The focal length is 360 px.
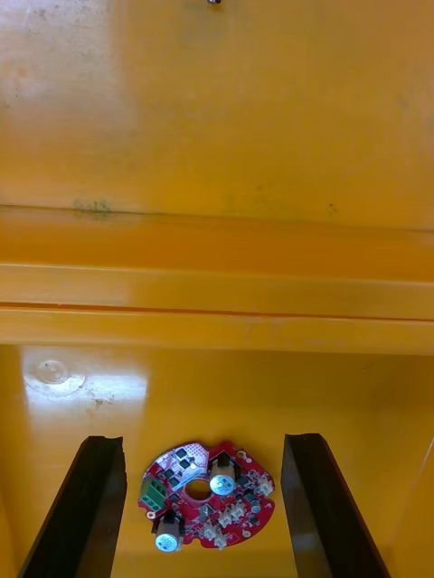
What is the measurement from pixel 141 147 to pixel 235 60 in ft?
0.18

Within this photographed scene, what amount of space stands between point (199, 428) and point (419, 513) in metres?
0.18

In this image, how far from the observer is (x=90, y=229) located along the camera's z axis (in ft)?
0.51

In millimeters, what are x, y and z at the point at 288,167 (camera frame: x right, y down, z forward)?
(39, -54, 171)

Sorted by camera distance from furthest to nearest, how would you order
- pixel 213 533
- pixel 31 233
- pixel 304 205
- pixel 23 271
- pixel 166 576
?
pixel 166 576
pixel 213 533
pixel 304 205
pixel 31 233
pixel 23 271

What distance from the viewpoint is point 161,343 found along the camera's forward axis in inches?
5.13

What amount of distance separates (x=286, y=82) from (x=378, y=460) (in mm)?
248

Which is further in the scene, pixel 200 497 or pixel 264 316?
pixel 200 497

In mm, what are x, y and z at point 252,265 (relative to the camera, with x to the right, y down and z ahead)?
(16, -5, 129)

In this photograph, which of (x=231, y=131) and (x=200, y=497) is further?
(x=200, y=497)

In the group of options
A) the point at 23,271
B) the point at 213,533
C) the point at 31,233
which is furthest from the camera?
the point at 213,533

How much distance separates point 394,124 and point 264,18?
0.08 metres

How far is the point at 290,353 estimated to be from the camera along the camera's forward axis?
0.689 ft

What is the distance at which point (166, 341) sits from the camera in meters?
0.13

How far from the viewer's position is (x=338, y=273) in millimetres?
127

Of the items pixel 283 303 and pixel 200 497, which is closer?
pixel 283 303

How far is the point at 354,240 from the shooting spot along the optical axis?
0.17 meters

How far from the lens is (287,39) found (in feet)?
0.49

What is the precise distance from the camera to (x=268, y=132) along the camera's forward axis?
0.16 meters

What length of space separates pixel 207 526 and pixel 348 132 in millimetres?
261

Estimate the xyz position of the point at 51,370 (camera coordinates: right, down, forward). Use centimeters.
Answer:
(-9.2, 5.3, 20.7)

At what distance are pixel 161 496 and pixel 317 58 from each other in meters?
0.27

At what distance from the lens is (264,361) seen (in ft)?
0.69
